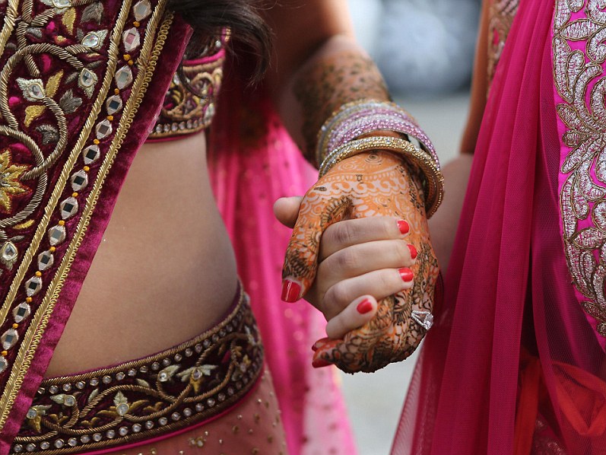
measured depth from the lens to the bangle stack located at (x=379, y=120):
69.8 cm
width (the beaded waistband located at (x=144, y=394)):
5.0 cm
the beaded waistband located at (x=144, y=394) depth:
66.8 cm
